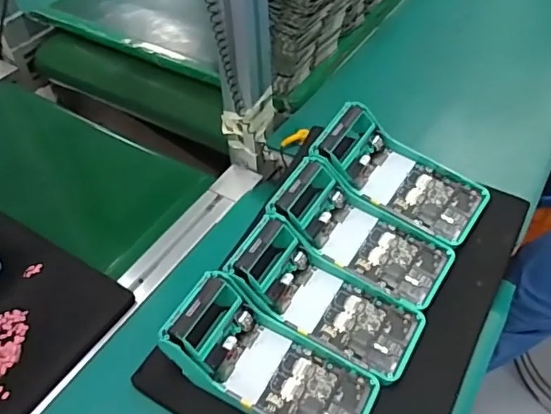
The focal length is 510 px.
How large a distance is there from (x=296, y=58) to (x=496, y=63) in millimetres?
290

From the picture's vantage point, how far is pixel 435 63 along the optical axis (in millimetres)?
745

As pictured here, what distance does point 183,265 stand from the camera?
21.37 inches

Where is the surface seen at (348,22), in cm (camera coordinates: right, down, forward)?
(10.1, -25.6, 71.5)

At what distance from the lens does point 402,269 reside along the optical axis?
1.591 feet

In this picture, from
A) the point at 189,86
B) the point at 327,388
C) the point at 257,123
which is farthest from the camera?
the point at 189,86

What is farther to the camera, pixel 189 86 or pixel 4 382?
pixel 189 86

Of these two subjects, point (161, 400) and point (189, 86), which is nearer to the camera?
point (161, 400)

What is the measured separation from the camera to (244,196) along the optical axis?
0.595 meters

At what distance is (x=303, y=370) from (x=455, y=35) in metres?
0.570

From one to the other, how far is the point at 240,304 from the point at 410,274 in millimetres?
163

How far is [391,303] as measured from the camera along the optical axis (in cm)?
46.6

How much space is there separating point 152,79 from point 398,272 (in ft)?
1.566

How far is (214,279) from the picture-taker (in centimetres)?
43.3

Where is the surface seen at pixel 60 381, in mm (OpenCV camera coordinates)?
(-186, 151, 443)

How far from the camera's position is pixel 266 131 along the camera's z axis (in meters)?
0.608

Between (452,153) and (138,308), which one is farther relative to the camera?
(452,153)

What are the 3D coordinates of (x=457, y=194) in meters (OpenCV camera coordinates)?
(0.184, -0.012, 0.516)

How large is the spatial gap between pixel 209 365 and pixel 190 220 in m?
0.217

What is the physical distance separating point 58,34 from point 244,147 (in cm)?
39.8

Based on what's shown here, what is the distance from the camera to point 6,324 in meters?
0.475

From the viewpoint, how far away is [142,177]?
114.9 centimetres

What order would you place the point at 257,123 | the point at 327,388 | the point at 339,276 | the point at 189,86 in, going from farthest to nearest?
the point at 189,86
the point at 257,123
the point at 339,276
the point at 327,388
